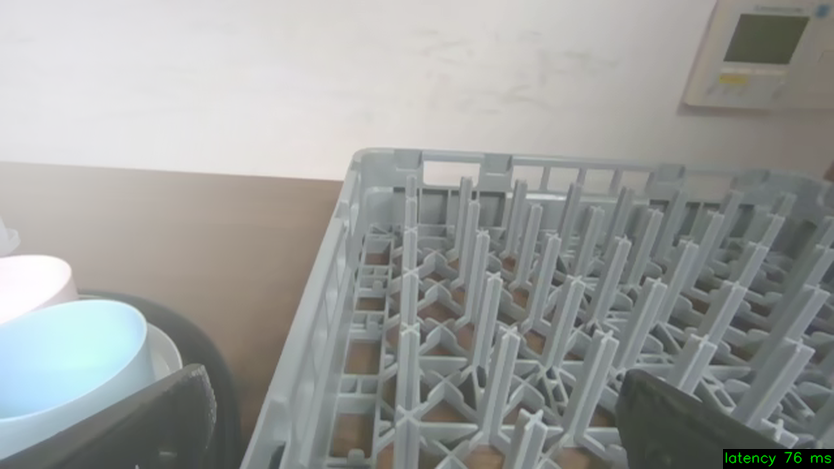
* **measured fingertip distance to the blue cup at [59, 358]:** 214 millimetres.
